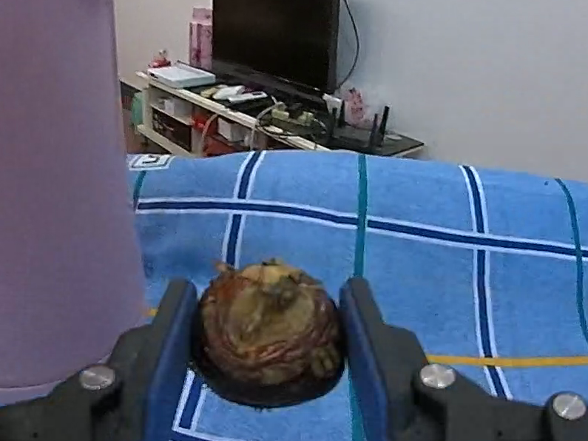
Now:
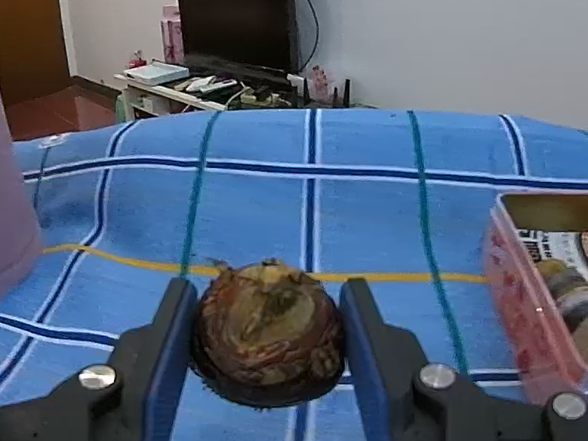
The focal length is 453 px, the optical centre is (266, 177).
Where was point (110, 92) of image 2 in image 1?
[127, 89]
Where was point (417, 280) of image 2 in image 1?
[582, 364]
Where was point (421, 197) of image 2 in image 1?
[578, 275]
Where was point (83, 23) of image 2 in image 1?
hidden
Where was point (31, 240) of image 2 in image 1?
[142, 302]
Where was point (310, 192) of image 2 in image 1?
[480, 265]
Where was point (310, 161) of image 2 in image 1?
[478, 230]
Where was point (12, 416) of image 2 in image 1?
on the gripper
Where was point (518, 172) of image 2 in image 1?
out of view
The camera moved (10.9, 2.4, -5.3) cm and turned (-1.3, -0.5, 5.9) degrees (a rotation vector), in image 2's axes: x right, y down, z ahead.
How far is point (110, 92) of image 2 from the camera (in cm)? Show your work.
Match in image 1: (127, 89)
Lens distortion: too large to triangulate
Estimated depth ≈ 353.2 cm
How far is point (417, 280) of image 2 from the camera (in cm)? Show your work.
Match in image 1: (582, 364)
Lens distortion: too large to triangulate
Estimated depth ≈ 25.6 cm
